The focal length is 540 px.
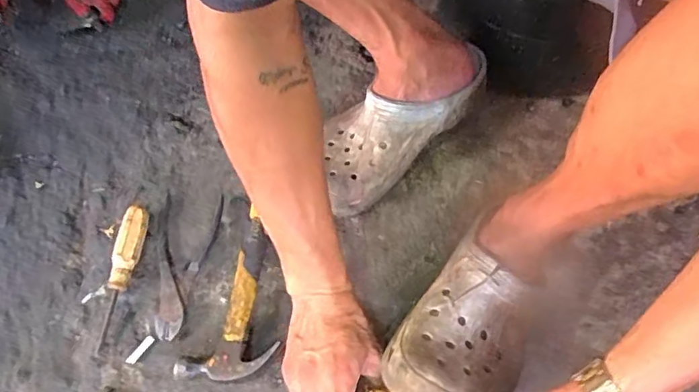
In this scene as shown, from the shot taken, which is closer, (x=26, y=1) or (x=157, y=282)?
(x=157, y=282)

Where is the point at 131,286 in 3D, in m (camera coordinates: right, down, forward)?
(-0.239, 0.099, 0.589)

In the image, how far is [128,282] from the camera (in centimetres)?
58.6

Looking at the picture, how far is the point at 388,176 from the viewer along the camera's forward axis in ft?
2.032

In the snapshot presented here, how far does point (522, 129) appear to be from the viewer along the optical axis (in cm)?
67.6

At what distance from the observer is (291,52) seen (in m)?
0.403

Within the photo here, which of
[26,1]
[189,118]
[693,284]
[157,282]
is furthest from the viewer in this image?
[26,1]

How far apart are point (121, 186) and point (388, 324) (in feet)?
1.197

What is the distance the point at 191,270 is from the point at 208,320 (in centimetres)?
6.0

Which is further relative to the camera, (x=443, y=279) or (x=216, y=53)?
(x=443, y=279)

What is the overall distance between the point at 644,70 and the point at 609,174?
75 millimetres

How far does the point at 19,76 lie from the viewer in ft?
2.480

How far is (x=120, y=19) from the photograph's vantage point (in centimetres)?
80.1

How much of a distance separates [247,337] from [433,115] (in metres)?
0.315

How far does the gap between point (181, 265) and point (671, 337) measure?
468mm

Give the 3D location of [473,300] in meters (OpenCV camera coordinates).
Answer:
(0.107, 0.090, 0.465)

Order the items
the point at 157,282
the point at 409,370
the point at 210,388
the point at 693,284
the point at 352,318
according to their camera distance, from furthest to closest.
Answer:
the point at 157,282, the point at 210,388, the point at 352,318, the point at 409,370, the point at 693,284

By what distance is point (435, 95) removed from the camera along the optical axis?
1.970 feet

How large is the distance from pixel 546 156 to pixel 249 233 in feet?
1.199

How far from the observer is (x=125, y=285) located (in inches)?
22.97

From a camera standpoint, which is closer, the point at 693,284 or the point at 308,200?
the point at 693,284

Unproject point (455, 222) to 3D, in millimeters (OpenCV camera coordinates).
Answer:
(122, 31, 619)

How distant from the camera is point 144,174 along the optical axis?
66.5cm
